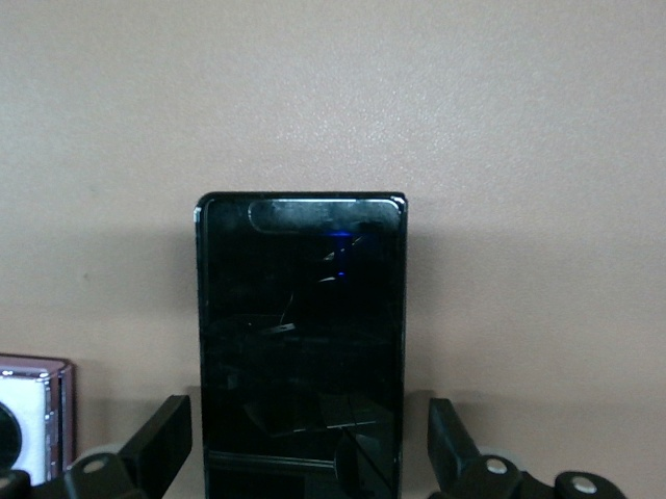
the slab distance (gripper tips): 4.7 cm.
